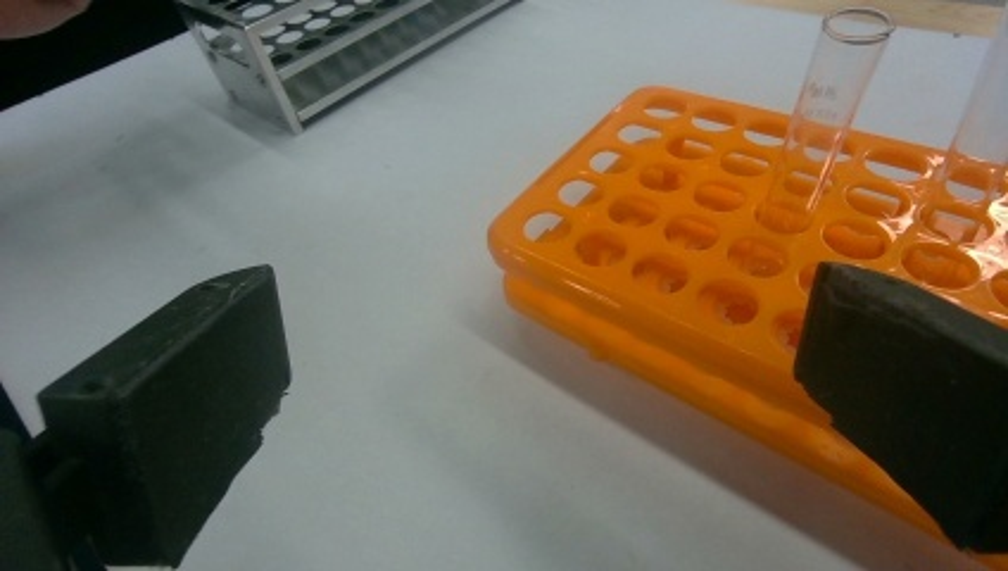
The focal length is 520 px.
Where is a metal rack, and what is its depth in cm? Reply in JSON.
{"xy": [295, 53], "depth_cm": 33.2}
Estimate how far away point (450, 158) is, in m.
0.310
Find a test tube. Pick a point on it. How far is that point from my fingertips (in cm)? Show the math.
Where the fingertips would meet: pixel (543, 315), depth ≈ 11.2 cm
Test tube: pixel (859, 29), depth ≈ 12.2 cm
Ahead = object depth - fingertip depth = 12.2 - 11.2 = 1.0 cm
Right of the fingertips ≈ 7.6 cm
Down from the fingertips ≈ -6.7 cm
Distance = √(ahead² + right² + down²) = √(1.0² + 7.6² + (-6.7)²) = 10.2 cm
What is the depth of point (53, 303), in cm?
27.2
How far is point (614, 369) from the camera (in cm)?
20.0
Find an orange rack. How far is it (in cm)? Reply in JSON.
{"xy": [645, 267], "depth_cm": 17.1}
